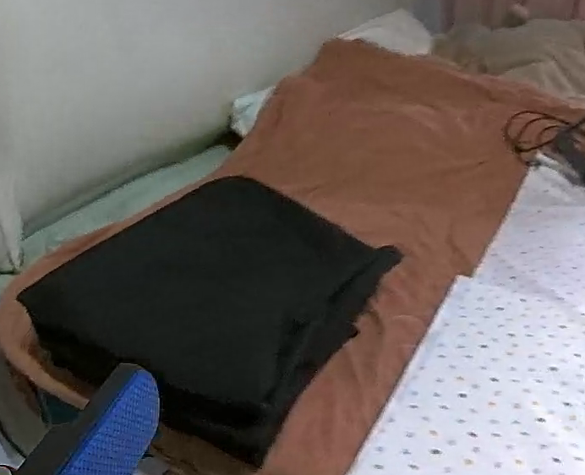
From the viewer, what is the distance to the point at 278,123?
96.6 cm

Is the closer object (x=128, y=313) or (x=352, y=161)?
(x=128, y=313)

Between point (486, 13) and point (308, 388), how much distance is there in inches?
65.43

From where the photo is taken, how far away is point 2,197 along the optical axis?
24.04 inches

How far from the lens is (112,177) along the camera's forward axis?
0.83 meters

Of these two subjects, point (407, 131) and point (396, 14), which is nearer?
point (407, 131)

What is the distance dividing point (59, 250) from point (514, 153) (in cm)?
82.0

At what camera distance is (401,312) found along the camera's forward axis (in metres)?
0.59

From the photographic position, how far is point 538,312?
59.2 cm

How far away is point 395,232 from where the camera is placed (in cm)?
76.0

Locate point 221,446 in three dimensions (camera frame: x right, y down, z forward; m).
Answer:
(-0.062, 0.171, 0.404)

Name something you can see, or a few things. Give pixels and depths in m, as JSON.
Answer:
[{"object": "orange blanket", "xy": [410, 150], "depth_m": 0.910}]

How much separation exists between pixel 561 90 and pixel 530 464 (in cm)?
99.7

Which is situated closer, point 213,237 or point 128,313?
point 128,313

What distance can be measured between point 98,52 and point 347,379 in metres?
0.61

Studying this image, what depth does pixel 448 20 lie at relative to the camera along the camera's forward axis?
1.77 metres

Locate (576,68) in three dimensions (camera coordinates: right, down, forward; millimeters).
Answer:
(746, -450, 1185)

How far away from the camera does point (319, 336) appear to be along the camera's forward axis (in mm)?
475
